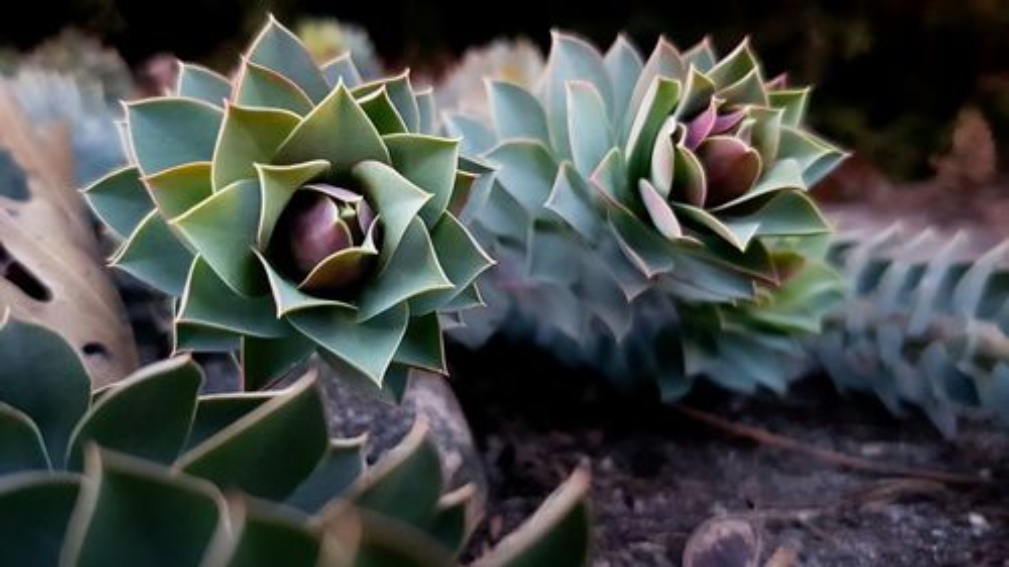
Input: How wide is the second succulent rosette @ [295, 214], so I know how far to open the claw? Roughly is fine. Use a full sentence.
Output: Side to side, the width of the second succulent rosette @ [295, 214] is about 6cm.
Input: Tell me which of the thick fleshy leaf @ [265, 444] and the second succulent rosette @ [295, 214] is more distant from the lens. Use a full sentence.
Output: In this photo, of the thick fleshy leaf @ [265, 444] and the second succulent rosette @ [295, 214], the more distant one is the second succulent rosette.
